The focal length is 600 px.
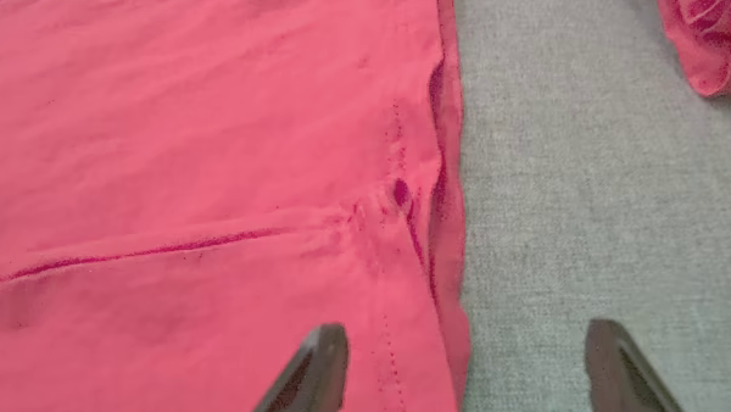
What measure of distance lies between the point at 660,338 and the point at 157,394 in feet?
0.414

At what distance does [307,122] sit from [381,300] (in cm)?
8.6

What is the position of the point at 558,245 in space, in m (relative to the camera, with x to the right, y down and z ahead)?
(0.054, 0.011, 0.163)

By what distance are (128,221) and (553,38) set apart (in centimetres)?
16.0

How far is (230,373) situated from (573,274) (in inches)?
3.62

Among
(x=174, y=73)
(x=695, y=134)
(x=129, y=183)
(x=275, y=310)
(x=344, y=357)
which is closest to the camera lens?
(x=344, y=357)

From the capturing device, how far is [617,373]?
85 mm

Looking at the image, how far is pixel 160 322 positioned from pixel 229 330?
0.067ft

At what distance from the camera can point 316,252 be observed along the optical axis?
0.162 meters

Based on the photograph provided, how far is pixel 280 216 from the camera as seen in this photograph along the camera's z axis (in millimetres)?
173

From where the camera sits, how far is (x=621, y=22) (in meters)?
0.229

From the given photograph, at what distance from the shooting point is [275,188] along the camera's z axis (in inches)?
7.57

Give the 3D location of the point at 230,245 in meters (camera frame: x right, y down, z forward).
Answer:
(-0.036, 0.011, 0.170)

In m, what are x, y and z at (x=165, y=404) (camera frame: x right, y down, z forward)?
(-0.049, 0.048, 0.149)

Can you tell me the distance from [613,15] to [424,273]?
148mm

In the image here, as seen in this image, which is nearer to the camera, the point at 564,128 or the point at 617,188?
the point at 617,188

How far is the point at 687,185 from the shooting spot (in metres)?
0.170

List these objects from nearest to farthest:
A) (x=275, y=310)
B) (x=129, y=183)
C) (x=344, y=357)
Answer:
(x=344, y=357) < (x=275, y=310) < (x=129, y=183)

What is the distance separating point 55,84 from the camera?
24.7cm

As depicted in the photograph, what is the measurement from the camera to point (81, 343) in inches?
6.52

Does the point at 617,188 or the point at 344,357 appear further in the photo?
the point at 617,188

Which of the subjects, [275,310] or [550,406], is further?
[275,310]

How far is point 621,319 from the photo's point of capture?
0.145 meters
